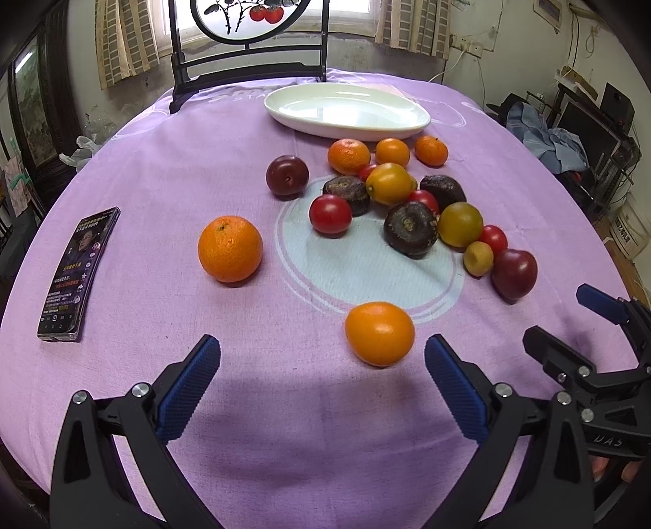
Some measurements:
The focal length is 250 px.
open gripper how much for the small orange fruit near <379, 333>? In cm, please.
3.7 centimetres
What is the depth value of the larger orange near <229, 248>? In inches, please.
5.8 inches
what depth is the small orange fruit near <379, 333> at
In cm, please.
12.4 centimetres
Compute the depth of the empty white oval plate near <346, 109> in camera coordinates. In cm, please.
35.8 centimetres
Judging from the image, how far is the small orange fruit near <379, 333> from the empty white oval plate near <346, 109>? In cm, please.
38.0 centimetres
